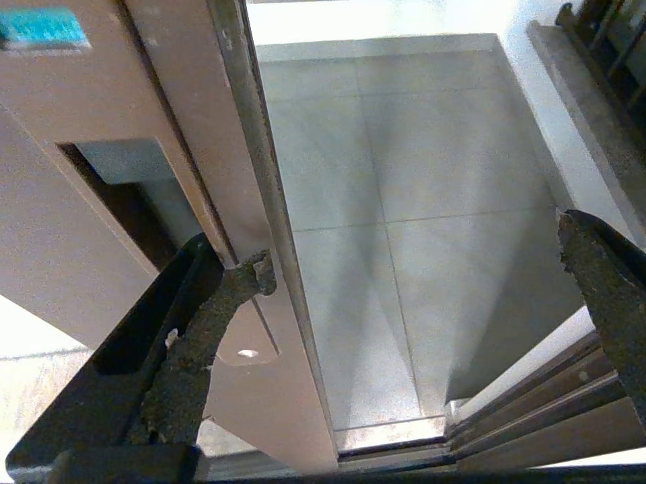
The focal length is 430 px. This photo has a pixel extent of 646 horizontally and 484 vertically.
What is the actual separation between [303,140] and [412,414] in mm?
910

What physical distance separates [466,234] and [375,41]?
0.861 meters

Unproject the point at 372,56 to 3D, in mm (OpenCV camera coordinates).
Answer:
(189, -693, 1597)

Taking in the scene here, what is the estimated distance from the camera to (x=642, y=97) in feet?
3.289

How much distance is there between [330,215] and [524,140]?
0.706 metres

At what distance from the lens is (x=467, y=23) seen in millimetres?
1542

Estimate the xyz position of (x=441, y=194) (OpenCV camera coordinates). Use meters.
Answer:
(0.372, -0.150, 1.322)

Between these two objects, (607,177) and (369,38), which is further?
(369,38)

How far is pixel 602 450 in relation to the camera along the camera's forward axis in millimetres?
465

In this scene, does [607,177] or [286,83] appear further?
[286,83]

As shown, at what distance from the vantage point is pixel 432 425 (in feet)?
3.432

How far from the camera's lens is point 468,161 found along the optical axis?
136.7cm

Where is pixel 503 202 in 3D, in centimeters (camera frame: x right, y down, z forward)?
(56.3, -12.6, 129.7)

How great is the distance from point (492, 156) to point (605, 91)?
372 mm

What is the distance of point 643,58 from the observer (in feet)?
3.264

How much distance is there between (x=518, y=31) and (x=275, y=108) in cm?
86.5

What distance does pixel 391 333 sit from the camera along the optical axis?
115.1 cm

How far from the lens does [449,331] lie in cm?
113.9

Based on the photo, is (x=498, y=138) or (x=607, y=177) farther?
(x=498, y=138)

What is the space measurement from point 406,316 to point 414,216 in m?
0.313

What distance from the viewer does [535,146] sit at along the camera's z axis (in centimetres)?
136.4
